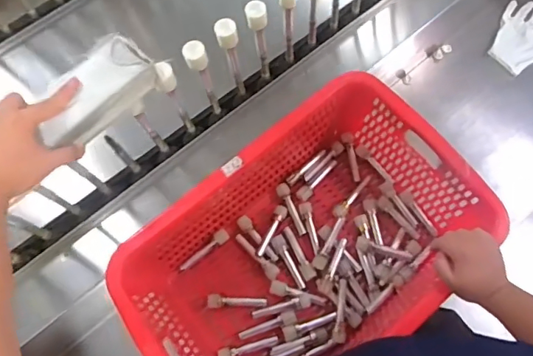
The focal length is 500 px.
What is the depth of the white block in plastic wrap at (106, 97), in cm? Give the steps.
Edges: (45, 143), (143, 52)
Actual span ≈ 15.4 cm
Apparent span = √((143 - 45)² + (143 - 52)²) = 134 px
Depth = focal length × actual span / apparent span = 500 × 15.4 / 134 = 57.5 cm
